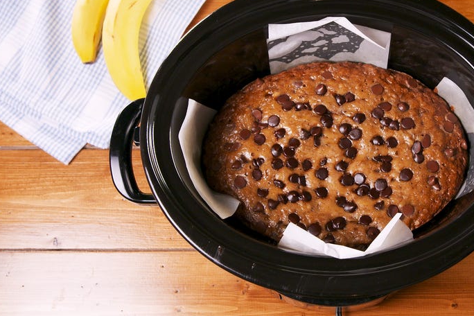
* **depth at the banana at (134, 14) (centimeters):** 88.5
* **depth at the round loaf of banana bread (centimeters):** 74.1
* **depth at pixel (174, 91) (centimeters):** 68.5
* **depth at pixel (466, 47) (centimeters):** 70.6
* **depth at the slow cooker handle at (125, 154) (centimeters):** 69.3
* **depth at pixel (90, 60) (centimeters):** 89.9
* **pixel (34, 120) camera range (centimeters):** 88.6
